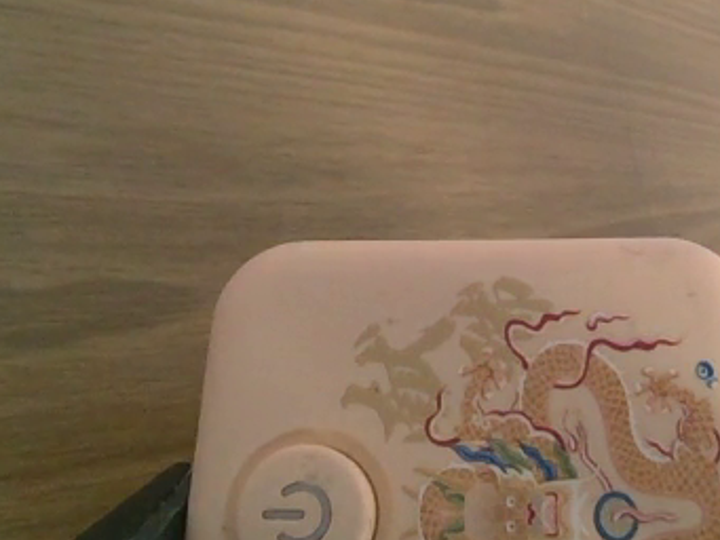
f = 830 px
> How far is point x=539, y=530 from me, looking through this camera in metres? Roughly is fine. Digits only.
0.07
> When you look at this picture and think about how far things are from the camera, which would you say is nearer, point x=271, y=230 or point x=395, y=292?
point x=395, y=292
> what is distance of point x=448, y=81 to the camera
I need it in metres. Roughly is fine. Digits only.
0.19
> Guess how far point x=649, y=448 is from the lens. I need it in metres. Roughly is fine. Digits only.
0.07
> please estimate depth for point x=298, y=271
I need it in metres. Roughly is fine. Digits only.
0.09
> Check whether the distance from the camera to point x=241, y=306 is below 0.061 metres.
No
